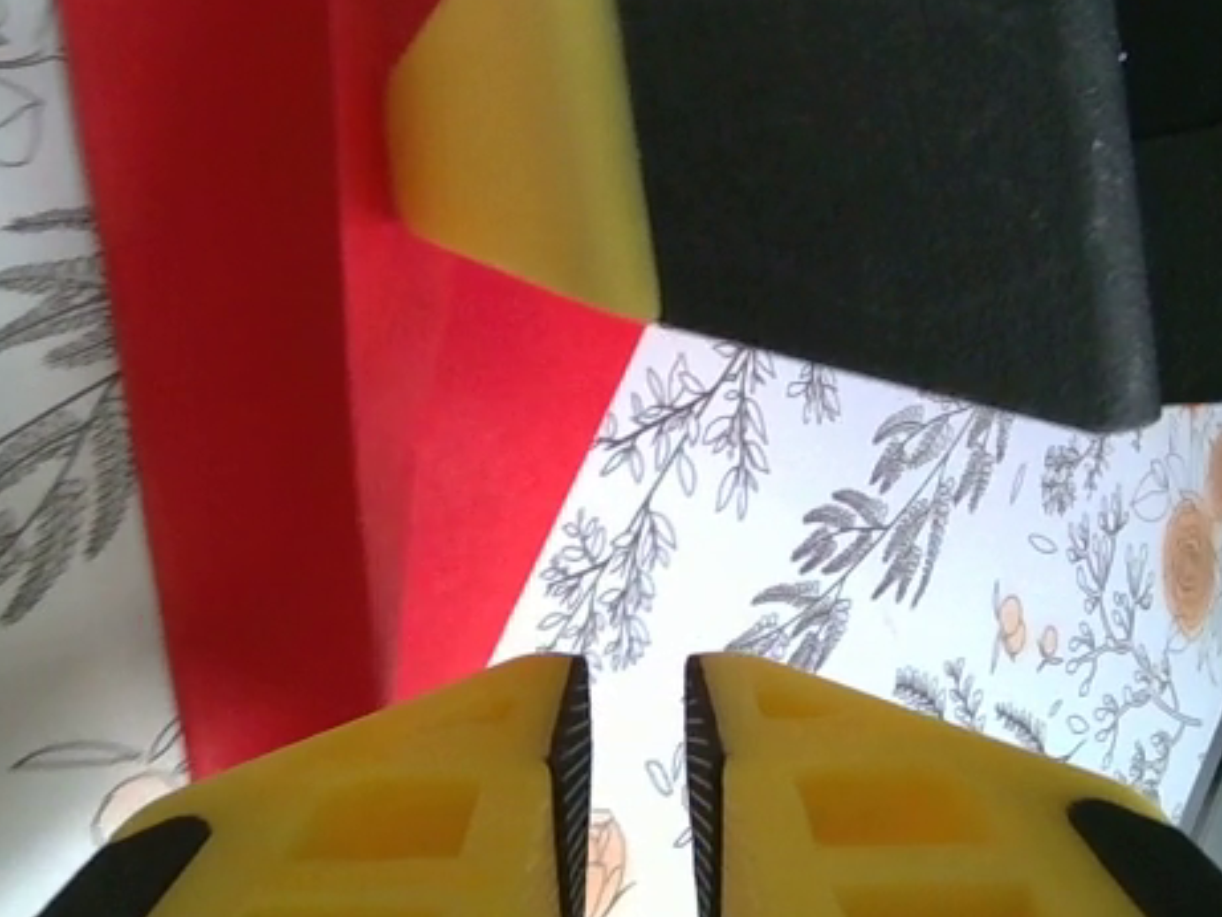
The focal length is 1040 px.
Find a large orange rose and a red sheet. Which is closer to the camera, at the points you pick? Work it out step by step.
Large orange rose: at (1188, 536), depth ~ 30.1 cm
Red sheet: at (295, 332), depth ~ 11.7 cm
Depths: 11.7 < 30.1
Closer to the camera: red sheet
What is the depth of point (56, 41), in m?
0.107
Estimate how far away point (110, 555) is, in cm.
10.8
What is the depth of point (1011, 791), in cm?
6.5
